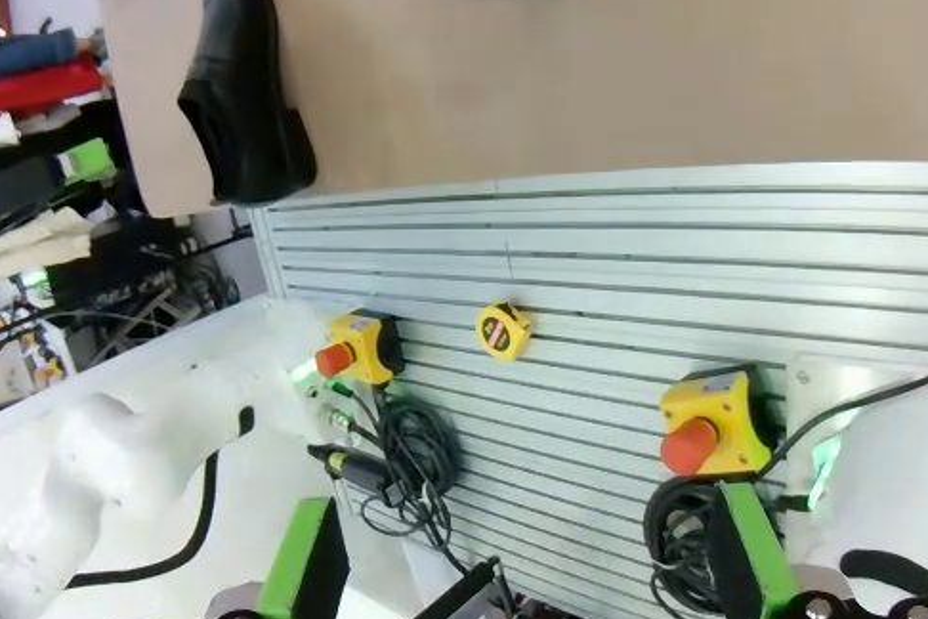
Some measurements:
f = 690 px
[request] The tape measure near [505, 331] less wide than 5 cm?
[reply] No.
